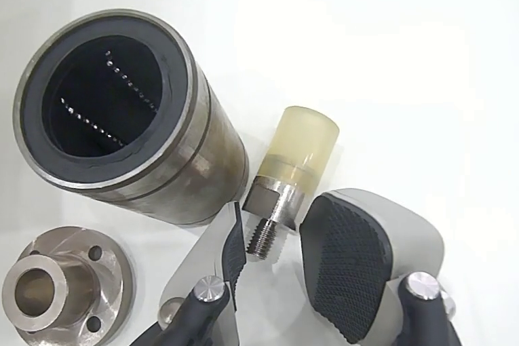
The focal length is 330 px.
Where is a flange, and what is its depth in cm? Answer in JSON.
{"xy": [69, 286], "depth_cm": 12.3}
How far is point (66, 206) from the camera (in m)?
0.16
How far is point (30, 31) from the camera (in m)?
0.18
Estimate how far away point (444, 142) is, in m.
0.15
